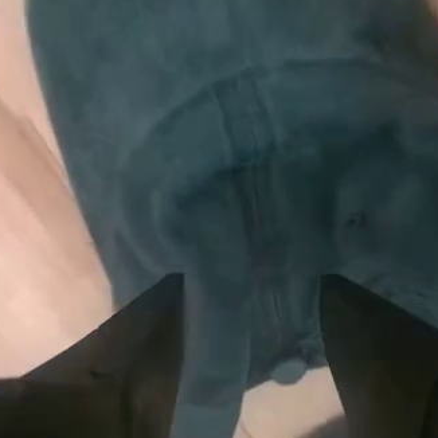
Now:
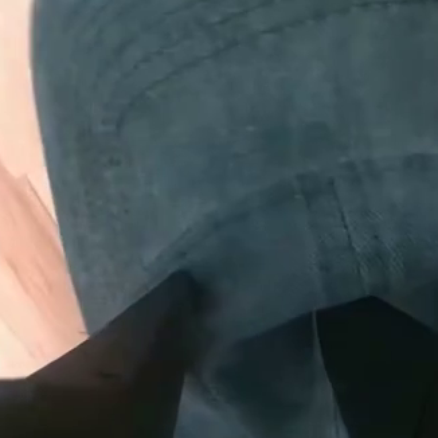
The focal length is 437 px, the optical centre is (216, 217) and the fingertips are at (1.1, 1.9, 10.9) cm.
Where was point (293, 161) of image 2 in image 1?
[208, 72]
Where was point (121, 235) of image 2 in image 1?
[102, 154]
